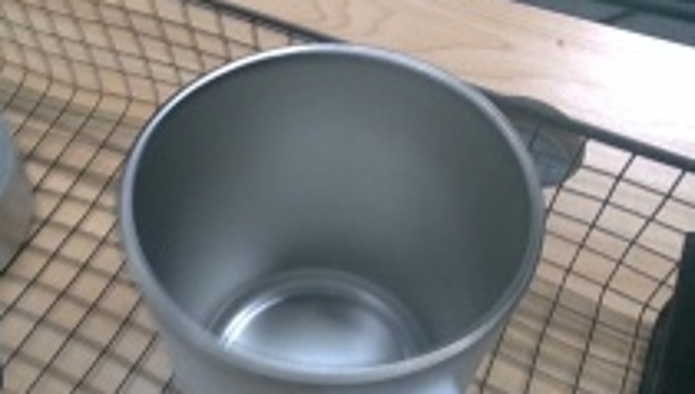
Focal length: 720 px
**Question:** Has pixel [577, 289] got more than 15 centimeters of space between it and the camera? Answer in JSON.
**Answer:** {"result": true}

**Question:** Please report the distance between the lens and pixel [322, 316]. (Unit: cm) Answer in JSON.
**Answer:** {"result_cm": 21.9}

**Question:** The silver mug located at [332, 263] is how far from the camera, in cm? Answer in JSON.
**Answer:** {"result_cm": 22.0}

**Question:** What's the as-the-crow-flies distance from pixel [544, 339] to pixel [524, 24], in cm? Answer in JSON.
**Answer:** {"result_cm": 16.2}

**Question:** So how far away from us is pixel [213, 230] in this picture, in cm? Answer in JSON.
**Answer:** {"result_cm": 19.5}

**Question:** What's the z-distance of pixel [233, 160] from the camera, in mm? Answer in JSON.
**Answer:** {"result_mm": 188}

